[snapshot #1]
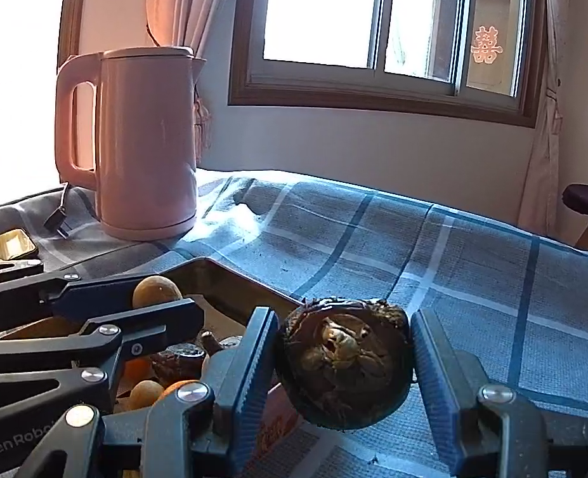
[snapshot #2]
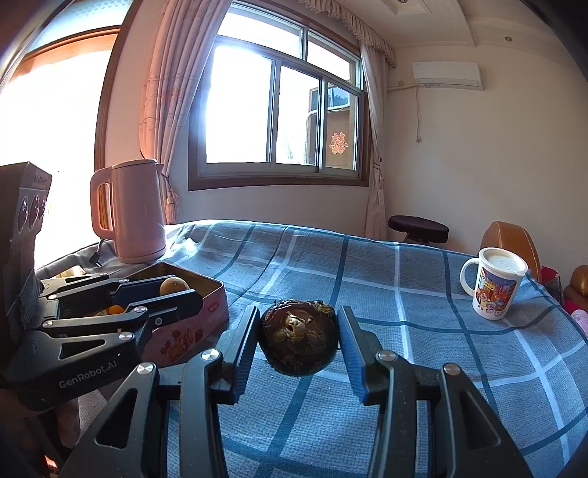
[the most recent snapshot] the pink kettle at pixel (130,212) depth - 39.4 cm
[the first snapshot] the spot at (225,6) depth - 103.6 cm
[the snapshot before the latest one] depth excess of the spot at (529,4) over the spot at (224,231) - 118.6 cm
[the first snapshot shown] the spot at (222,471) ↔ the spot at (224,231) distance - 40.8 cm
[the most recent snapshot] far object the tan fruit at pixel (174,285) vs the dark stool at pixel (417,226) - The dark stool
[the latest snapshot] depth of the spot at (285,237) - 46.7 cm
